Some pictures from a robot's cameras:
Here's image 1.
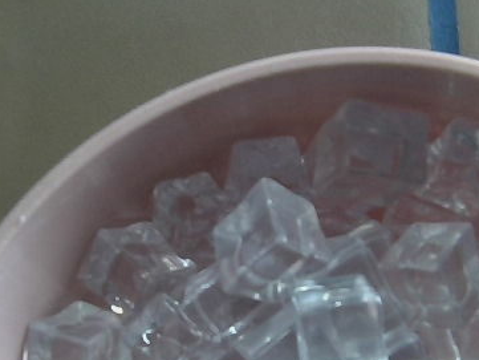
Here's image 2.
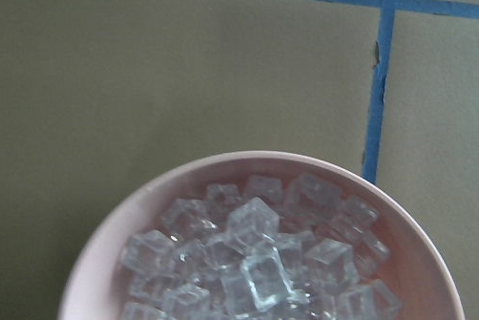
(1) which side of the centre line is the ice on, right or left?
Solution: Left.
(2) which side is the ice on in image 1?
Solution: Left.
